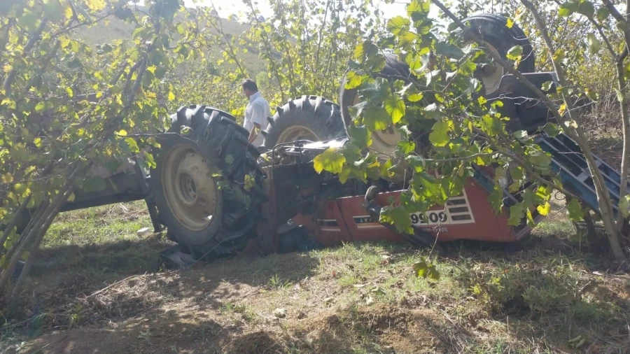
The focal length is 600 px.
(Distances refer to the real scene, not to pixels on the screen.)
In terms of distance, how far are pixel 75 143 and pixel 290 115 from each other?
2760mm

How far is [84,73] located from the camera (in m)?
4.50

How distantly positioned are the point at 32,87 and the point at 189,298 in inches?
72.7

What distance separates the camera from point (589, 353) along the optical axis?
9.67 ft

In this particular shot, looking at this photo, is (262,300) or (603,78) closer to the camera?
(262,300)

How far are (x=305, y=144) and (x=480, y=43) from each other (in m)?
2.35

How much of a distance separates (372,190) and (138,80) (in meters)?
1.99

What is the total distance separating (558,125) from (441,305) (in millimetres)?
1364

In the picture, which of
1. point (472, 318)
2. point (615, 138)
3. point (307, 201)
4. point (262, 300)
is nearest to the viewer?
point (472, 318)

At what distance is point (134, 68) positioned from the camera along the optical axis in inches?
168

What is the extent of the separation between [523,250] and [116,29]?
43.1 metres

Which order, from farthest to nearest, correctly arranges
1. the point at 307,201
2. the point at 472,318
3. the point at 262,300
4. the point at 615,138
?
the point at 615,138 → the point at 307,201 → the point at 262,300 → the point at 472,318

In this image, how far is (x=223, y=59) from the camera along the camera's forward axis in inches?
374

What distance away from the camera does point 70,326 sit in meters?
3.91

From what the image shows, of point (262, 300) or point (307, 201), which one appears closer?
point (262, 300)

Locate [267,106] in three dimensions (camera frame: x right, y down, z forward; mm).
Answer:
(-579, -861, 7387)

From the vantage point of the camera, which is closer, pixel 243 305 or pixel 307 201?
pixel 243 305

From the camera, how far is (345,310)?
348cm

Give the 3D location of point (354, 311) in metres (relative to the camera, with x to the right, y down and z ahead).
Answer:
(0.23, 0.77, 3.45)

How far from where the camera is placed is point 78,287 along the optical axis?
4672 millimetres

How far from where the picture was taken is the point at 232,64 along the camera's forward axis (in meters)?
9.75

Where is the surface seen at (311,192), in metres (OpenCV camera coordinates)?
(-0.03, 0.14, 5.66)

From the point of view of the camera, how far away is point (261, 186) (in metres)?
5.33
